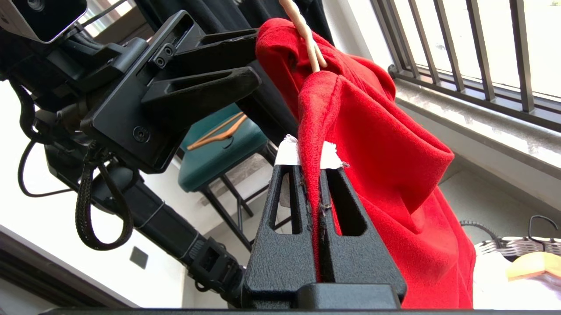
- distant one of the point at <443, 50>, the point at <371, 31>: point at <371, 31>
- measured distance the point at <413, 29> to the point at <202, 171> (mm): 1074
- estimated depth of the point at <202, 171> (mm): 1191
